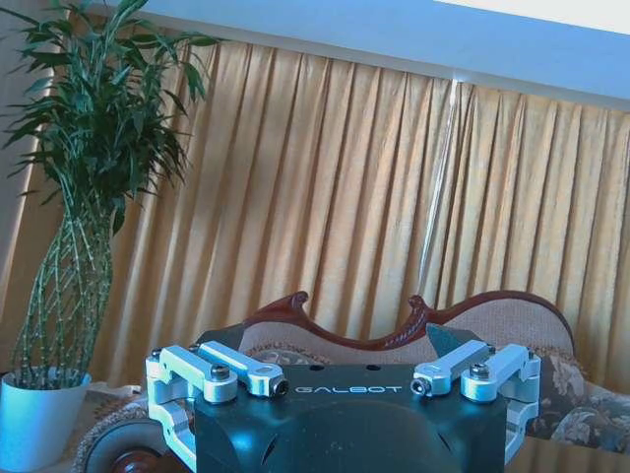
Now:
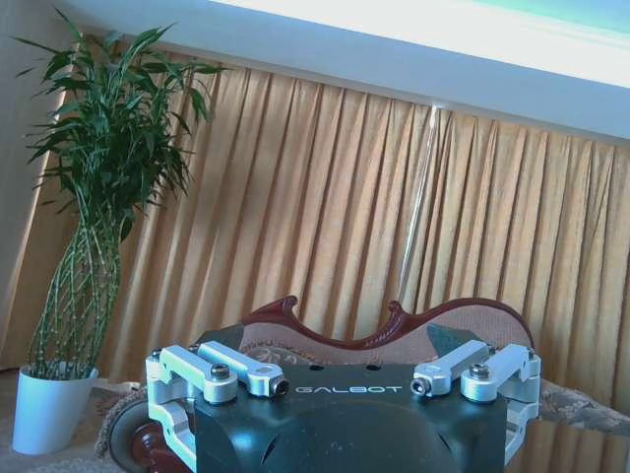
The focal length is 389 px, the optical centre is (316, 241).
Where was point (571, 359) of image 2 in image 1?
[610, 355]
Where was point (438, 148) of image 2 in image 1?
[459, 126]
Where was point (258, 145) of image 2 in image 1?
[262, 127]
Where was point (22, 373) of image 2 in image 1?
[4, 383]
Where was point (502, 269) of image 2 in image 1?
[532, 258]
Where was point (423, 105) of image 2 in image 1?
[442, 80]
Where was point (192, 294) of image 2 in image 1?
[194, 290]
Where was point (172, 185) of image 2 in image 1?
[168, 172]
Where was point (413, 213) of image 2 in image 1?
[433, 198]
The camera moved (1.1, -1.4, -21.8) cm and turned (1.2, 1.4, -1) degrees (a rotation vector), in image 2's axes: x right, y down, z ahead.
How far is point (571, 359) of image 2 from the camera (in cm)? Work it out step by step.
Same point in image 1: (610, 355)
Lens distortion: small
Corrected for the turn = (610, 355) rotated by (-1.2, -1.4, 1) degrees = (595, 367)
Parallax in x = 595 − 571 = 24 px
Pixels from centre = 595 − 316 = 279 px
Depth = (focal length × move right − pixels from centre × move ahead) / parallax = (389 × 1.1 − 279 × (-21.8)) / 24 = (427.9 − (-6082.2)) / 24 = 6510.1 / 24 = 271.3 cm
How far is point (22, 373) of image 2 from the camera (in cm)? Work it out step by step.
Same point in image 1: (4, 383)
Lens distortion: small
Corrected for the turn = (4, 383) rotated by (-1.2, -1.4, 1) degrees = (-17, 390)
Parallax in x = -17 − 22 = -39 px
Pixels from centre = -17 − 316 = -333 px
Depth = (focal length × move right − pixels from centre × move ahead) / parallax = (389 × 1.1 − (-333) × (-21.8)) / (-39) = (427.9 − 7259.4) / (-39) = -6831.5 / (-39) = 175.2 cm
